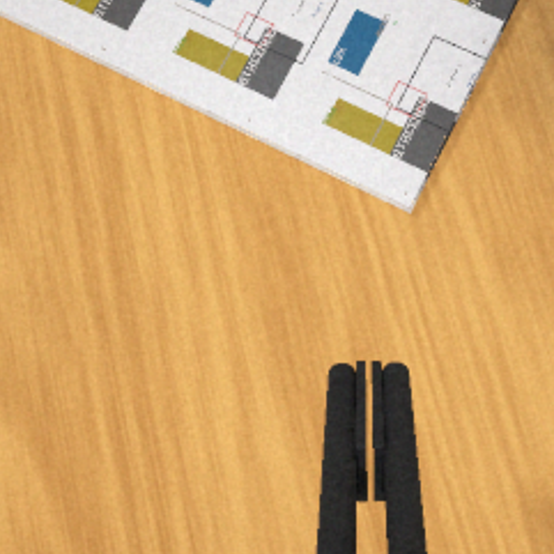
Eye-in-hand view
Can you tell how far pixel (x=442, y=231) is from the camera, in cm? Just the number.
29.0
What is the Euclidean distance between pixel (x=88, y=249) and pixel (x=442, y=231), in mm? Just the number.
130
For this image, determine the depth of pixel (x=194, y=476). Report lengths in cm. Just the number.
29.5
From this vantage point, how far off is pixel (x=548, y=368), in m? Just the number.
0.277
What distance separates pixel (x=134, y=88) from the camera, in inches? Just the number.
12.6
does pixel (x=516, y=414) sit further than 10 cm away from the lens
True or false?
true
